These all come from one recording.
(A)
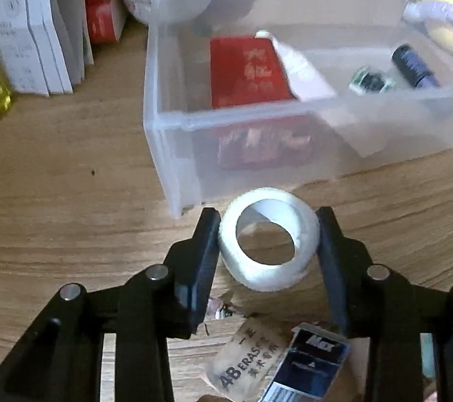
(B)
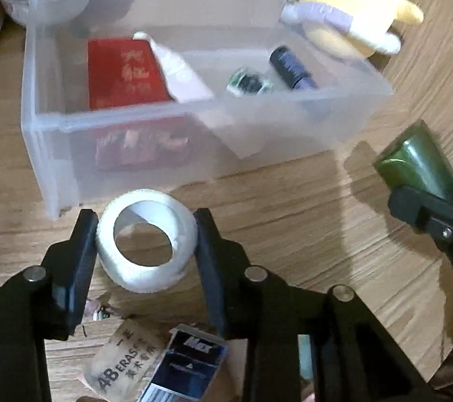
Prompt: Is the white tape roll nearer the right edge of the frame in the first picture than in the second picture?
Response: Yes.

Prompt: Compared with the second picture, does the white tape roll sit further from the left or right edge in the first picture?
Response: Left.

